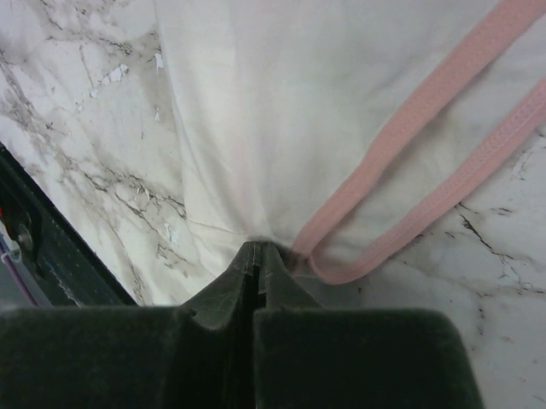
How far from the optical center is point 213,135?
152 mm

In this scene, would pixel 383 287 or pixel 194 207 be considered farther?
pixel 194 207

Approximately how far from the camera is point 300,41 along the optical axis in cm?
11.7

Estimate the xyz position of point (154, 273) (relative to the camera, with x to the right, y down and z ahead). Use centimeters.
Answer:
(-8.1, 4.4, 22.3)

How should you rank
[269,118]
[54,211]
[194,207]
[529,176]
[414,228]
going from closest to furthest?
[529,176] < [414,228] < [269,118] < [194,207] < [54,211]

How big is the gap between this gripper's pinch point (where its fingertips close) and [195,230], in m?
0.05

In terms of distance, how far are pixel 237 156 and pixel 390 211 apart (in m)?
0.07

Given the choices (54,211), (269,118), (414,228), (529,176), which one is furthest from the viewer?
(54,211)

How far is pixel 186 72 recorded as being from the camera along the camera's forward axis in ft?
0.49

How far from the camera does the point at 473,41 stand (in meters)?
0.09

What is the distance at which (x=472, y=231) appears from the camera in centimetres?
10.2

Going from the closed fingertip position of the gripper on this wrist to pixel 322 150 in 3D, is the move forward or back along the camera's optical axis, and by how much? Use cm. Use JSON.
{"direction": "back", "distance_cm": 2.4}

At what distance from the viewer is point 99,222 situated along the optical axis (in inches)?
10.01

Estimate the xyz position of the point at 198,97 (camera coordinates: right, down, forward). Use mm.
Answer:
(-35, -50, 151)

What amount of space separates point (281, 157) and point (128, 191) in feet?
0.41

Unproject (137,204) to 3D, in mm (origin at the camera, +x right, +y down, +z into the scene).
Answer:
(-88, -2, 212)

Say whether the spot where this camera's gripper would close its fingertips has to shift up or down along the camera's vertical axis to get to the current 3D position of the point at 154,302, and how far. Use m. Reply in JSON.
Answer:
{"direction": "down", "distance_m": 0.048}

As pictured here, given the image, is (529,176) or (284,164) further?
(284,164)

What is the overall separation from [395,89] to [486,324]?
0.08 metres

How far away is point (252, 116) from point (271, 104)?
0.035 feet

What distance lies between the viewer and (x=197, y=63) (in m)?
0.15

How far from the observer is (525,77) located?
8.4cm

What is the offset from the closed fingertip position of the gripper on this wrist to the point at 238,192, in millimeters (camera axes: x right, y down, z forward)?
(-11, -26, 4)

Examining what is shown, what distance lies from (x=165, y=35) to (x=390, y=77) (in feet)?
0.35

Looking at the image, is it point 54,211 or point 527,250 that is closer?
point 527,250

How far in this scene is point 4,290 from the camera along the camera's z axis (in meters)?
0.47

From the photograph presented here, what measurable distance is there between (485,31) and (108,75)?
18.9 cm
